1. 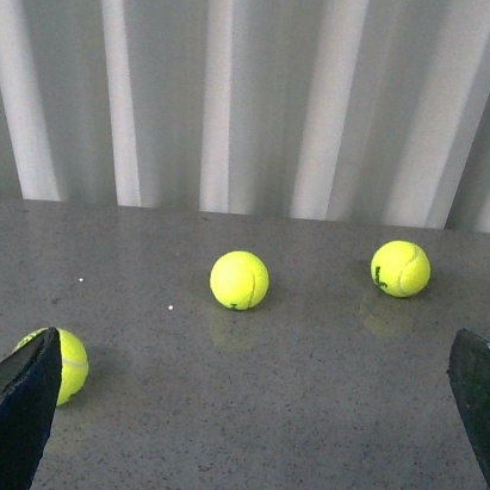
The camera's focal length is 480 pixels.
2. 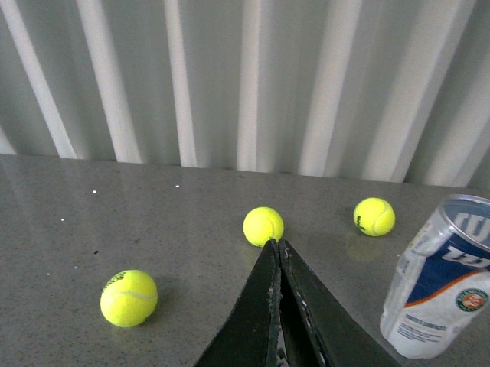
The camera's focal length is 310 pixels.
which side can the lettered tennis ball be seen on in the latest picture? left
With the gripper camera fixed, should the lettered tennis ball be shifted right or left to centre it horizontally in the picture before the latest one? left
